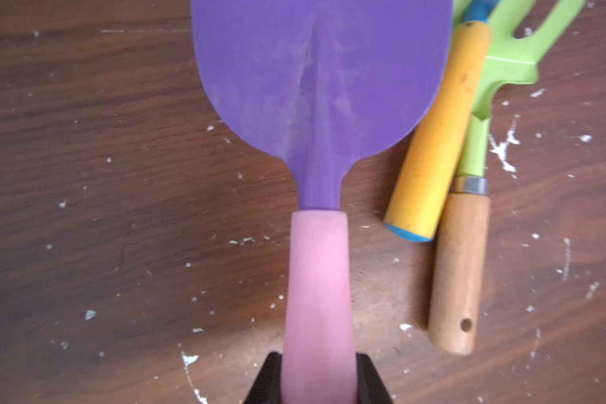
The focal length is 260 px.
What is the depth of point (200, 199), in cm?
13.9
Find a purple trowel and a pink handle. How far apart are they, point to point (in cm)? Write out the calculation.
Purple trowel: pixel (321, 33), depth ≈ 9.0 cm
Pink handle: pixel (319, 362), depth ≈ 7.0 cm
Gap in the image plane ≈ 9.4 cm
Depth gap = 9.0 - 7.0 = 2.0 cm
Straight-line distance = √(gap in the image plane² + depth gap²) = √(9.4² + 2.0²) = 9.6 cm
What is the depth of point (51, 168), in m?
0.13
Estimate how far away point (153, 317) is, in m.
0.14
